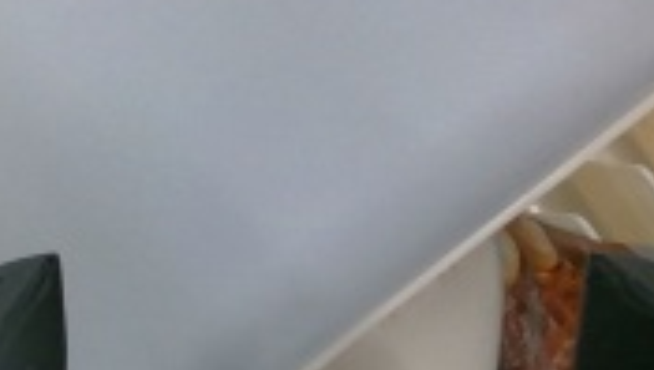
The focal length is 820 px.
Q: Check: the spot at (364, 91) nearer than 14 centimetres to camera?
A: no
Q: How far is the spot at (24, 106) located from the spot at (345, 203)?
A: 11.4 centimetres
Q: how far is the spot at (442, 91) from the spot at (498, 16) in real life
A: 3.0 centimetres
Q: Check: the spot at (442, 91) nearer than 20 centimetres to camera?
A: no
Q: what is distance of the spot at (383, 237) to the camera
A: 27.8 centimetres
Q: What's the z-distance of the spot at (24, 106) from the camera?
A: 27.1 centimetres
